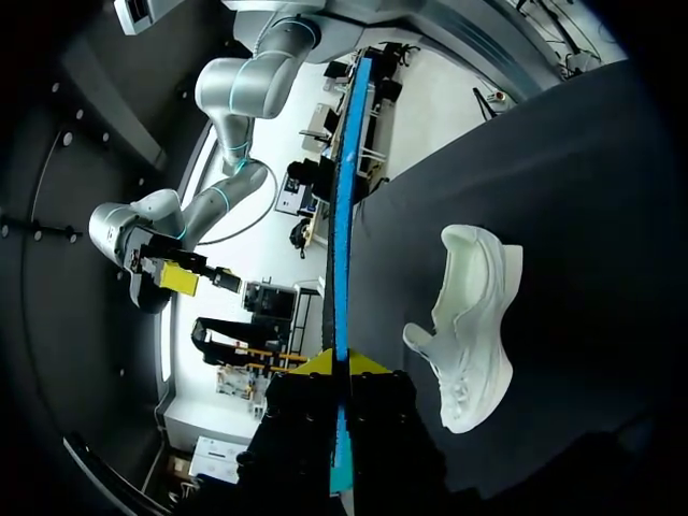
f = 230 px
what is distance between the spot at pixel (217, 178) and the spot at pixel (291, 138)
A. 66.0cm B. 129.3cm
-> B
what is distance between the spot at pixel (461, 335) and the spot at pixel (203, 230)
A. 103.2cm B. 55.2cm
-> B
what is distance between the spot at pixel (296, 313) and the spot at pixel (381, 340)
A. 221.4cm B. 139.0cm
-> A
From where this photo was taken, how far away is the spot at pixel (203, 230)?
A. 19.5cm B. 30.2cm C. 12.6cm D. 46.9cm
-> D
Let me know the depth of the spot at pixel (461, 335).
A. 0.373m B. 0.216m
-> B
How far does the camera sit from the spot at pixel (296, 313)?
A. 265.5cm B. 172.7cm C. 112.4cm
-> A
